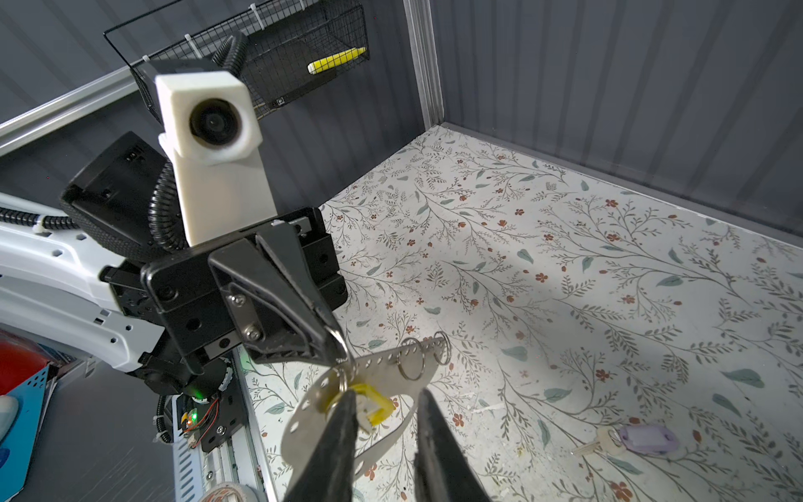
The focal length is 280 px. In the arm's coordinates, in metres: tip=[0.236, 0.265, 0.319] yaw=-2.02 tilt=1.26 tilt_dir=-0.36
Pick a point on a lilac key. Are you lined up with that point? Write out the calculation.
Lilac key: pixel (645, 439)
Going straight down, the gripper lands: below the image
Gap right in the image ~ 0.196 m
Gap up in the image ~ 0.047 m
Image right, in the arm's axes = (cos(yaw), sin(yaw)) = (cos(-2.02), sin(-2.02)) = (-0.434, -0.901)
Image up, in the arm's axes = (-sin(yaw), cos(yaw)) = (0.901, -0.434)
Move = gap right * image right + gap up * image up = 0.196 * (-0.434, -0.901) + 0.047 * (0.901, -0.434) = (-0.043, -0.197) m
Goal = tip + move = (0.236, 0.265) + (-0.043, -0.197) = (0.193, 0.068) m
Length of the move = sqrt((-0.043)**2 + (-0.197)**2) = 0.202 m
Lined up (within 0.02 m)? 0.202 >= 0.02, so no
